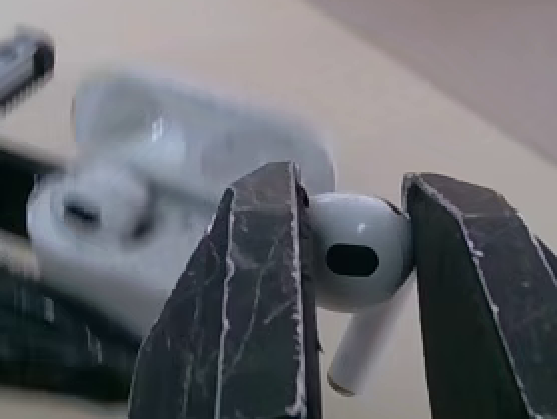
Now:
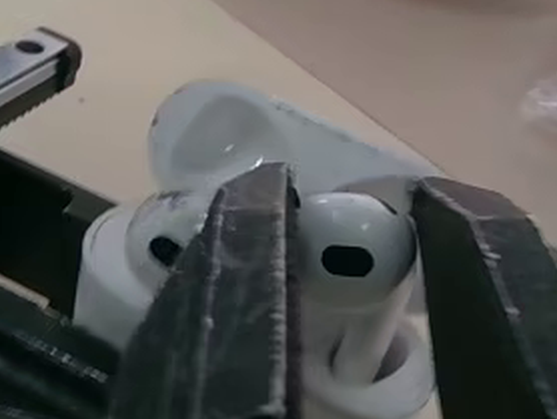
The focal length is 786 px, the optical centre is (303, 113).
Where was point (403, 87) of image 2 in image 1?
[455, 41]
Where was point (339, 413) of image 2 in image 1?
hidden
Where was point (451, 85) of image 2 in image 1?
[505, 34]
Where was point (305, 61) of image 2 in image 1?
[358, 26]
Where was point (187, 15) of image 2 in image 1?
out of view
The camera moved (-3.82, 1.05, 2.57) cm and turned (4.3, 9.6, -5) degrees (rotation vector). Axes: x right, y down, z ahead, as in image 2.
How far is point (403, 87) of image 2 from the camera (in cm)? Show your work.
Match in image 1: (455, 41)
Lens distortion: small
Without the rotation = (455, 41) rotated by (-4.3, -9.6, 5) degrees = (324, 109)
Disparity in x = 324 - 403 = -79 px
Pixels from centre = 324 - 303 = 21 px
Depth = (focal length * move right - pixels from centre * move ahead) / disparity = (786 * (-3.82) - 21 * 2.57) / (-79) = (-3002.52 - 53.97) / (-79) = -3056.49 / (-79) = 38.7 cm
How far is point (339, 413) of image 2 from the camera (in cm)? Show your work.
Match in image 1: hidden, so can't triangulate
Depth by eye ≈ 10.5 cm
